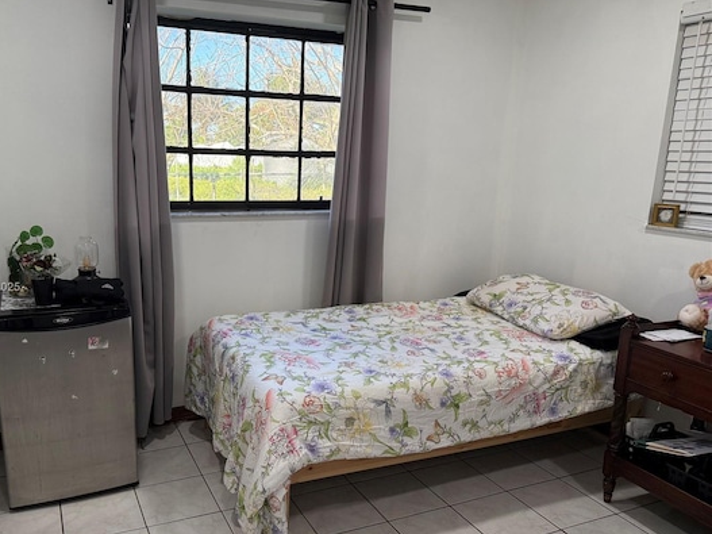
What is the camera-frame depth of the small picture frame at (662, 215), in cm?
277.9
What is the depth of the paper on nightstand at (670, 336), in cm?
236.9
